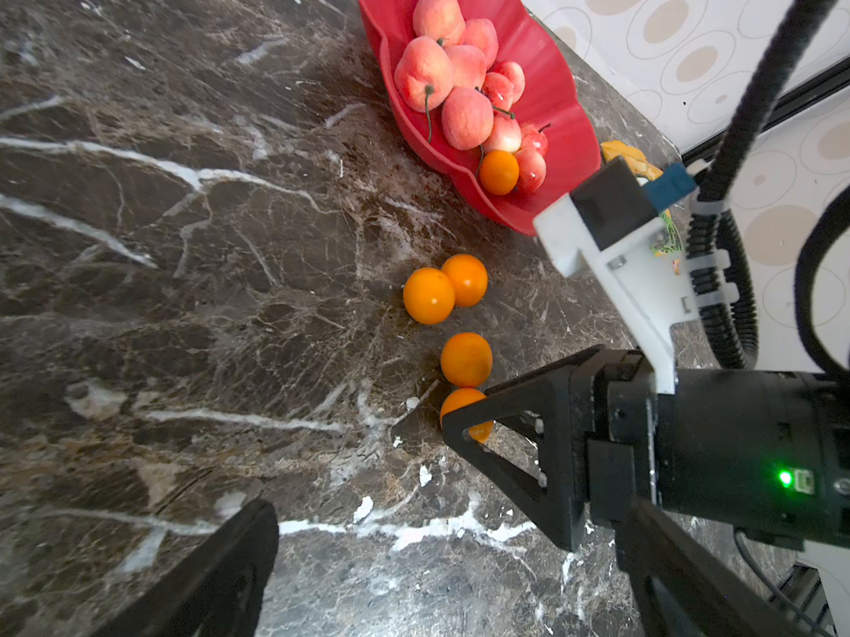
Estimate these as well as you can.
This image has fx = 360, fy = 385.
From the end effector fingertips to the red fruit bowl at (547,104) it is 37.7 cm.
